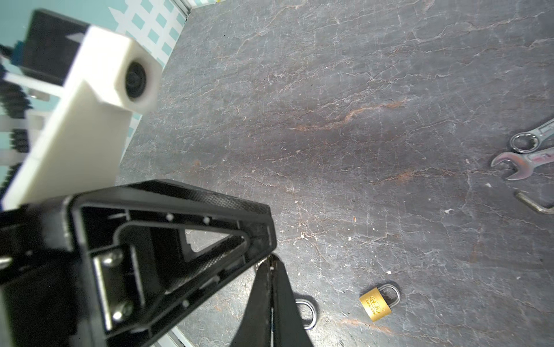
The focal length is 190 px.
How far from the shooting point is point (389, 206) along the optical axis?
249 millimetres

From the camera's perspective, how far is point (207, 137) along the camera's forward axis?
435mm

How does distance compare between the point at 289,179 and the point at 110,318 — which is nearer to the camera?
the point at 110,318

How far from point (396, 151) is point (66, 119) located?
1.030 feet

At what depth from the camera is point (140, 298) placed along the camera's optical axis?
3.25 inches

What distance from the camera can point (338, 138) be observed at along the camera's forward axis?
11.97 inches

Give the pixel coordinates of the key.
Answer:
(264,260)

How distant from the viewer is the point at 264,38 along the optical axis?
1.463 ft

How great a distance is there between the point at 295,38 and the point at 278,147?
22.9 cm

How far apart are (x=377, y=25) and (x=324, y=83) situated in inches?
4.91

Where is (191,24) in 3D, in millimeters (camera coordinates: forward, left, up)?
(621, 261, 423)

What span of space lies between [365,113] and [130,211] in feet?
1.015

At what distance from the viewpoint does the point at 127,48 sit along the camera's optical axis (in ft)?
0.306

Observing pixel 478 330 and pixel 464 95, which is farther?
pixel 464 95

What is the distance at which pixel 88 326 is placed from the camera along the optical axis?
7.3cm

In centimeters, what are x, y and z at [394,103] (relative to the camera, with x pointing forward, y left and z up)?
(28.3, -17.8, 8.5)

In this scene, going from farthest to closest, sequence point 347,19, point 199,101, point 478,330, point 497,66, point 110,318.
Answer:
point 199,101 > point 347,19 > point 497,66 > point 478,330 > point 110,318

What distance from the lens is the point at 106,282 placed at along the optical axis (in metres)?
0.075
